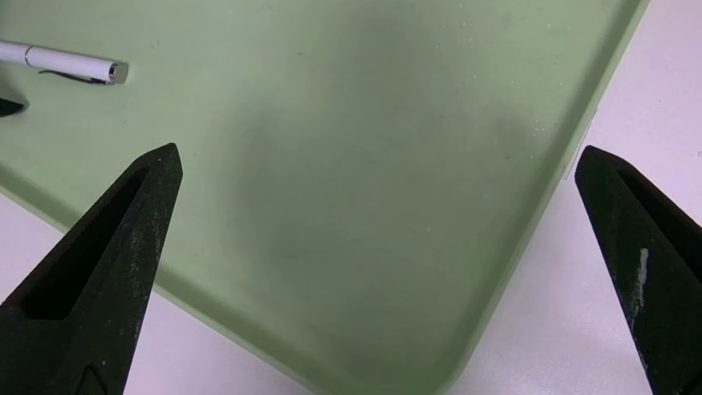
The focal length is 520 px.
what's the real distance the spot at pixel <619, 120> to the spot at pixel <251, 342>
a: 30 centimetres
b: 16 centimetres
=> b
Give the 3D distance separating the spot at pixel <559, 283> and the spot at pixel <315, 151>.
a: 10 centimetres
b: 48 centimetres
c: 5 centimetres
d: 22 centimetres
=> a
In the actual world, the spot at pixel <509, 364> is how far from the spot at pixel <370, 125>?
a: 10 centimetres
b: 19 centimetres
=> a
